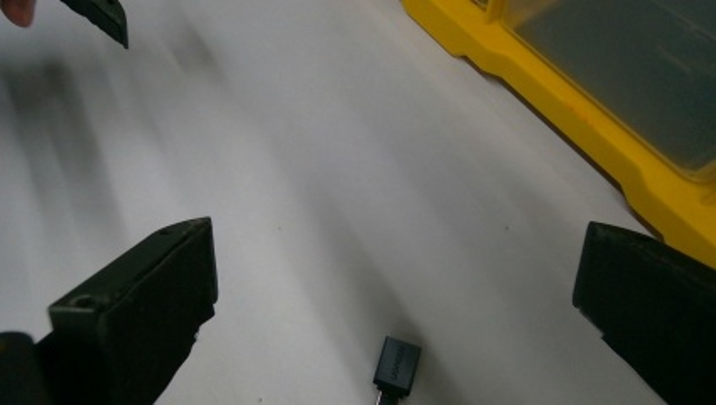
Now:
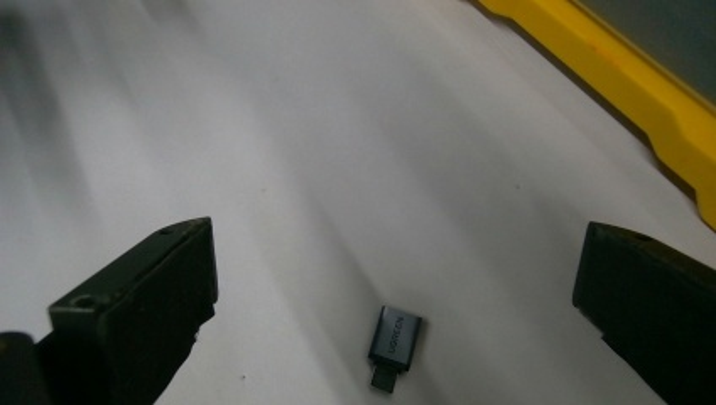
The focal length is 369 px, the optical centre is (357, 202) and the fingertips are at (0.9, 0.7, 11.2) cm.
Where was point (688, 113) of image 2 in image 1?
[652, 170]
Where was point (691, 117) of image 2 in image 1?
[654, 172]
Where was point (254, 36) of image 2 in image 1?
[272, 87]
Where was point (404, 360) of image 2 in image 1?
[405, 385]
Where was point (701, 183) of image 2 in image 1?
[666, 229]
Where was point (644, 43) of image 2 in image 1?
[614, 108]
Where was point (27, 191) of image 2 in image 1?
[66, 216]
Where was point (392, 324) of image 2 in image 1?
[394, 353]
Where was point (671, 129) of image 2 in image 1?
[639, 182]
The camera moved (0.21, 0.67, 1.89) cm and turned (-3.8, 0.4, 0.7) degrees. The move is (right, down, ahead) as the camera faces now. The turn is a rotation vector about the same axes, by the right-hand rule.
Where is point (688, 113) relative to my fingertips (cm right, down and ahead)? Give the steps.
In image 1: (652, 170)
Lens distortion: small
With the camera's turn undone = (652, 170) rotated by (3.8, -0.4, -0.7) degrees = (650, 142)
Shift in x = 650 - 688 = -38 px
Pixels from centre = 650 - 357 = 293 px
Depth = (focal length * move right - pixels from centre * move ahead) / shift = (369 * 0.21 - 293 * 1.89) / (-38) = (77.49 - 553.77) / (-38) = -476.28 / (-38) = 12.5 cm
Right of the camera = (x - centre x) * depth / focal length = (688 - 357) * 12.5 / 369 = 11.2 cm
Down from the camera = (y - centre y) * depth / focal length = (113 - 202) * 12.5 / 369 = -3.0 cm
Offset = (right, down, depth) - fingertips = (11.2, -3.0, 12.5) - (0.9, 0.7, 11.2) = (10.3, -3.7, 1.3) cm
Is that point where the fingertips would close? no
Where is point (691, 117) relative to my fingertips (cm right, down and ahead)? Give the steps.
In image 1: (654, 172)
Lens distortion: small
With the camera's turn undone = (654, 172) rotated by (3.8, -0.4, -0.7) degrees = (652, 144)
Shift in x = 652 - 691 = -39 px
Pixels from centre = 652 - 357 = 295 px
Depth = (focal length * move right - pixels from centre * move ahead) / shift = (369 * 0.21 - 295 * 1.89) / (-39) = (77.49 - 557.55) / (-39) = -480.06 / (-39) = 12.3 cm
Right of the camera ≈ 11.3 cm
Down from the camera ≈ -2.9 cm
Offset = (right, down, depth) - fingertips = (11.3, -2.9, 12.3) - (0.9, 0.7, 11.2) = (10.4, -3.6, 1.1) cm
Is that point where the fingertips would close? no
